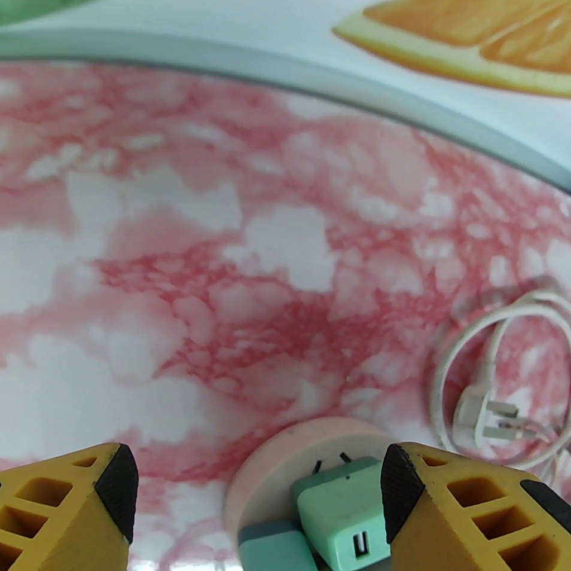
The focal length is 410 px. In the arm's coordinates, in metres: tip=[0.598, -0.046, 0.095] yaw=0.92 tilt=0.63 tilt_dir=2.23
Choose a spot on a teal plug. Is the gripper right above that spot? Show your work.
Teal plug: pixel (272, 547)
Spot straight below the gripper: (201, 393)
Gap right in the picture ~ 0.019 m
Gap up in the picture ~ -0.053 m
Picture right, in the arm's axes = (cos(yaw), sin(yaw)) = (cos(0.92), sin(0.92)) = (0.606, 0.796)
Picture up, in the arm's axes = (-sin(yaw), cos(yaw)) = (-0.796, 0.606)
Move = gap right * picture right + gap up * picture up = 0.019 * (0.606, 0.796) + (-0.053) * (-0.796, 0.606) = (0.054, -0.017) m
Target = tip + move = (0.598, -0.046) + (0.054, -0.017) = (0.652, -0.063) m
Length of the move = sqrt(0.054**2 + (-0.017)**2) = 0.057 m
Lined up (within 0.02 m)? 0.057 >= 0.02, so no
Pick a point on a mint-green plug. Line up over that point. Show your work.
Mint-green plug: pixel (344, 518)
Spot straight below the gripper: (201, 393)
Gap right in the picture ~ 0.039 m
Gap up in the picture ~ -0.035 m
Picture right, in the arm's axes = (cos(yaw), sin(yaw)) = (cos(0.92), sin(0.92)) = (0.606, 0.796)
Picture up, in the arm's axes = (-sin(yaw), cos(yaw)) = (-0.796, 0.606)
Move = gap right * picture right + gap up * picture up = 0.039 * (0.606, 0.796) + (-0.035) * (-0.796, 0.606) = (0.051, 0.010) m
Target = tip + move = (0.598, -0.046) + (0.051, 0.010) = (0.649, -0.036) m
Length of the move = sqrt(0.051**2 + 0.010**2) = 0.052 m
Already lined up (within 0.02 m)? 0.052 >= 0.02, so no
